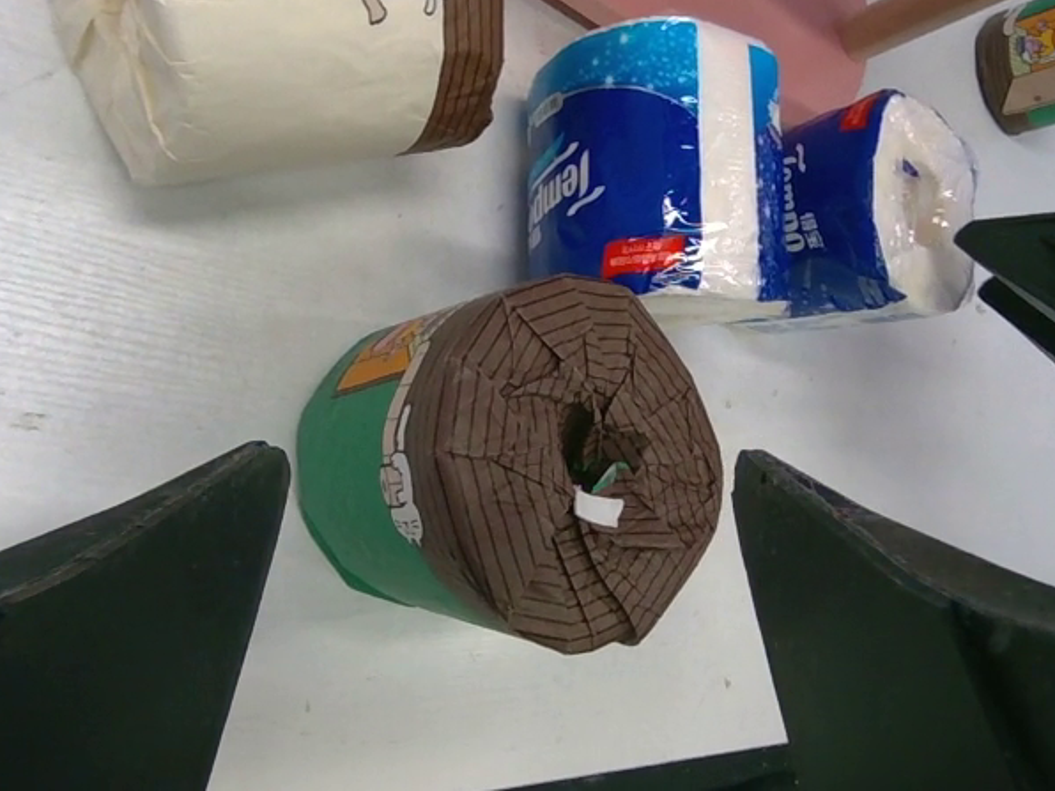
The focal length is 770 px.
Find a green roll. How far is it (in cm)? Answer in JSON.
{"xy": [512, 468], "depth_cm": 21.3}
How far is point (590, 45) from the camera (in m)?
0.305
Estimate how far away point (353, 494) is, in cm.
25.1
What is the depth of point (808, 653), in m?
0.109
